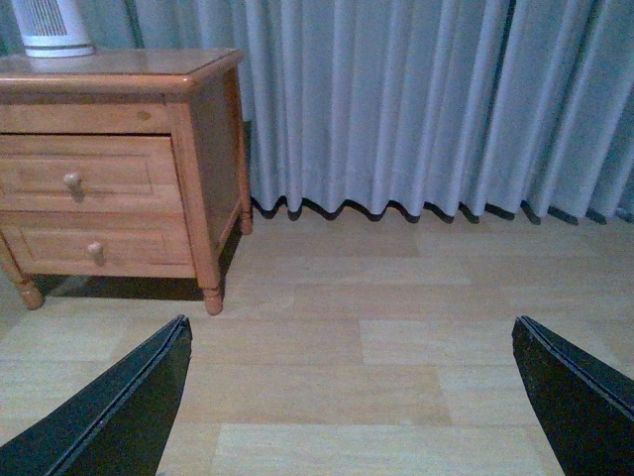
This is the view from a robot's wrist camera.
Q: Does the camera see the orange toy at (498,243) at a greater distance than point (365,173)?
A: I don't see an orange toy.
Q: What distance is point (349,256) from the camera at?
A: 108.3 centimeters.
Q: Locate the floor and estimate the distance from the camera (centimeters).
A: (396,378), 74.0 centimeters
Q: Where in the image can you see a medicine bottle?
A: This image doesn't seem to have a medicine bottle in it.
